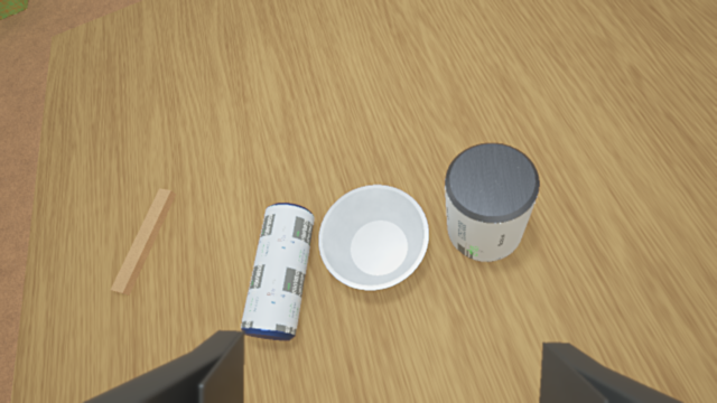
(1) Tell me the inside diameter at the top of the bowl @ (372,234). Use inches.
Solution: 4.0 inches
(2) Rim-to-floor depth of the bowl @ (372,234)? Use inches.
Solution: 1.5 inches
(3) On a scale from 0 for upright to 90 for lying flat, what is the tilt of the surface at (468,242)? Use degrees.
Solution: 0 deg
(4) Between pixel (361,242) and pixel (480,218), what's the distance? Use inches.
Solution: 6.2 inches
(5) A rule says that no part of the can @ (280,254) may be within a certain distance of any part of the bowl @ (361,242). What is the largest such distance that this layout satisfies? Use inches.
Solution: 0.7 inches
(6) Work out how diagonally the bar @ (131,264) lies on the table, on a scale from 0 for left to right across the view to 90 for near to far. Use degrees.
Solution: 75 deg
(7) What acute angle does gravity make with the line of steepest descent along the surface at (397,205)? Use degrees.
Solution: 28 deg
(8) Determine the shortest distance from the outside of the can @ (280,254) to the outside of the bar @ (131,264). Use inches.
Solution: 6.0 inches
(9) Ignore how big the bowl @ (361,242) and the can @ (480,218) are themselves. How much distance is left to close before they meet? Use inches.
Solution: 0.8 inches
